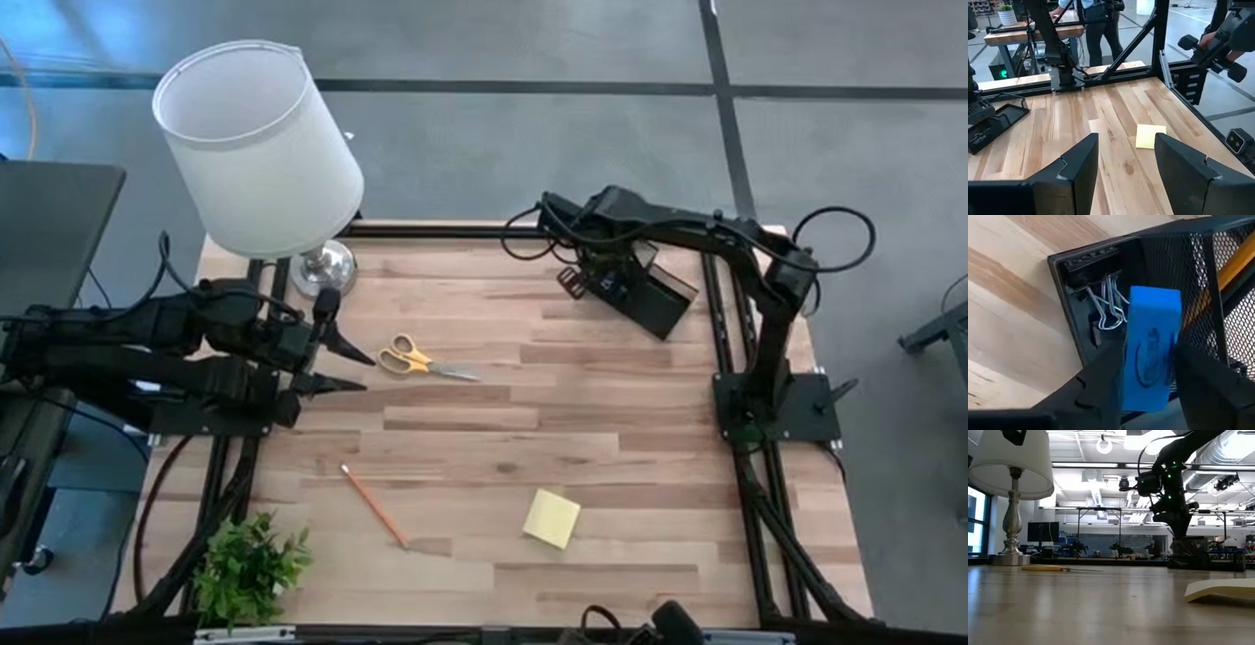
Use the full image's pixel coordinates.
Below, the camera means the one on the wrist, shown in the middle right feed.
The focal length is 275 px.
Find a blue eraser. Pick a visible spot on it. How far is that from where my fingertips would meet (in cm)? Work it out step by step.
Where the fingertips would meet: at (1154, 353), depth: about 10.9 cm
Blue eraser: at (1153, 326), depth: about 10.4 cm
Forward = object depth - fingertip depth = 10.4 - 10.9 = -0.5 cm
Right of the fingertips: about -0.1 cm
Down from the fingertips: about -1.1 cm
Total distance = sqrt(forward^2 + right^2 + down^2) = sqrt((-0.5)^2 + (-0.1)^2 + (-1.1)^2) = 1.2 cm
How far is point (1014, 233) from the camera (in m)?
0.17
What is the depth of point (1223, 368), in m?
0.08
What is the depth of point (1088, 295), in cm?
18.6
